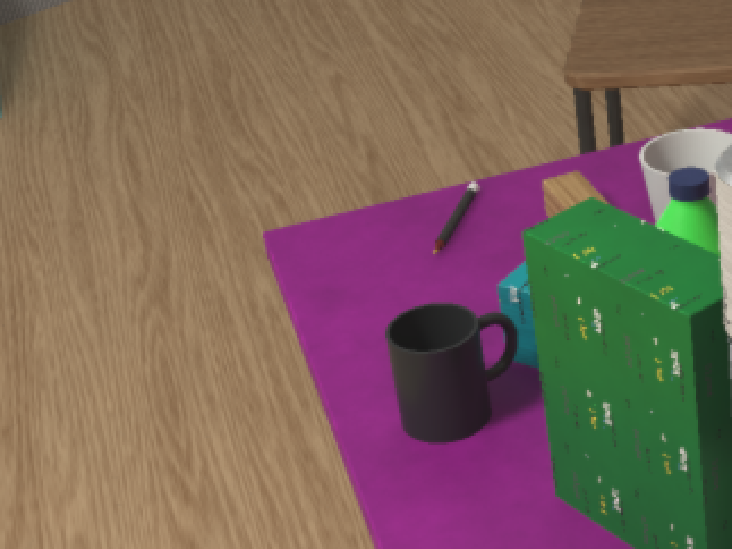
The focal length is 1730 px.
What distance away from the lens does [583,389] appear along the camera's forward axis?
1.148 metres

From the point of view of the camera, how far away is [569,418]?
1179 millimetres

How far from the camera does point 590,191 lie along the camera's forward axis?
5.114ft

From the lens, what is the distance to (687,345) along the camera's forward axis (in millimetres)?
1026

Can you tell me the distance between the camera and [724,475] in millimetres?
1083

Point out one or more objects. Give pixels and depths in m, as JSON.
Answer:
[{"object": "box", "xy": [637, 386], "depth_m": 1.091}]

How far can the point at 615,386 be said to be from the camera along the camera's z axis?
3.653ft

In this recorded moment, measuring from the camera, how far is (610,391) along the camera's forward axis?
3.676ft
